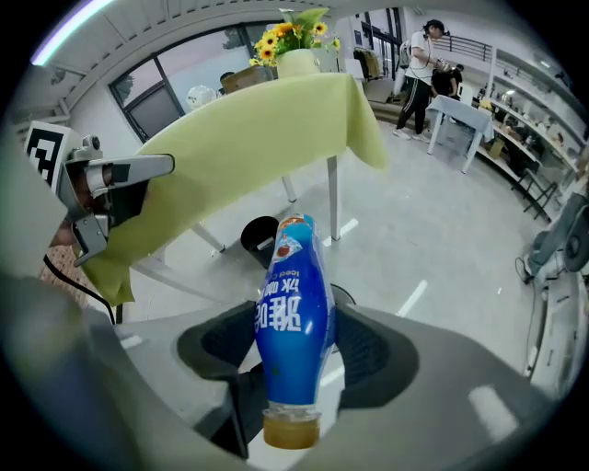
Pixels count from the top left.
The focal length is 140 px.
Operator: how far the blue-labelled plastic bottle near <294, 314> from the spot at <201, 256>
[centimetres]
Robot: 127 cm or so.
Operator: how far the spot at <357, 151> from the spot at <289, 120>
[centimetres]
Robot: 27 cm or so.
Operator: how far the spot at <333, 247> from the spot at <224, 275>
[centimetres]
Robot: 76 cm or so.
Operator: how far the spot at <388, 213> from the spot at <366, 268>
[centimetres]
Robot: 45 cm or so.
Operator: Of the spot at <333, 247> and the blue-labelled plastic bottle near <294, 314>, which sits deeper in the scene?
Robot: the spot at <333, 247>
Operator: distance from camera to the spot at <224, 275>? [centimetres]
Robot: About 89 cm.
